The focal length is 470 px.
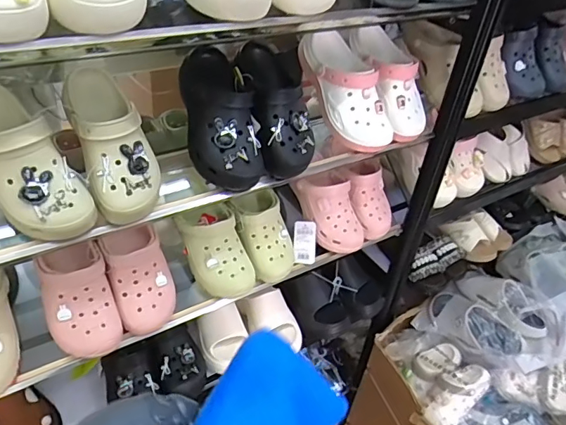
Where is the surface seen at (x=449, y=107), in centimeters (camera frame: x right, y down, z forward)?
(33.8, -21.3, 95.8)

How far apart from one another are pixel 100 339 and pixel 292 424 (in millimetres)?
573

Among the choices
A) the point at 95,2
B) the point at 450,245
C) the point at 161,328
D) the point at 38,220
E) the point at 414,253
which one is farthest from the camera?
the point at 450,245

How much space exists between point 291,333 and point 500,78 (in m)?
0.740

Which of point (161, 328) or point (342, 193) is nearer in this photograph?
point (161, 328)

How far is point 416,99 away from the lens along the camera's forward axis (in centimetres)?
92.6

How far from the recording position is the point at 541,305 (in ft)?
4.376

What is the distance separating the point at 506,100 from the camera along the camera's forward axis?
106.1cm

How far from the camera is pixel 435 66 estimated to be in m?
0.989

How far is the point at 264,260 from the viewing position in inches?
36.74

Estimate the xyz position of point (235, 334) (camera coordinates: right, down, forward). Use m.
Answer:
(-0.106, 0.275, 1.066)

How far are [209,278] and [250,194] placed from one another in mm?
217

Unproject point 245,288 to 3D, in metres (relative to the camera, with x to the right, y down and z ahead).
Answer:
(-0.072, 0.146, 0.910)

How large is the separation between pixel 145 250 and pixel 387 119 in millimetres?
501

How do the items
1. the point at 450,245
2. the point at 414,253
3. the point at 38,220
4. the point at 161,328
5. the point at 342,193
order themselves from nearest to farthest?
the point at 38,220, the point at 161,328, the point at 342,193, the point at 414,253, the point at 450,245

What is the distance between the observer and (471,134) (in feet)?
4.032

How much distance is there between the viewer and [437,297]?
55.80 inches

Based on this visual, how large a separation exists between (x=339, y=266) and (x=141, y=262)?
54.1cm

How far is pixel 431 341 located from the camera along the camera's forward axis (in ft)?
4.475

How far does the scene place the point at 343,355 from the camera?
1580 millimetres

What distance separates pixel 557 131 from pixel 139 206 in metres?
1.336

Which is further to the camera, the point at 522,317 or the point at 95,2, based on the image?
the point at 522,317

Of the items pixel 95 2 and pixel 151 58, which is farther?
pixel 151 58
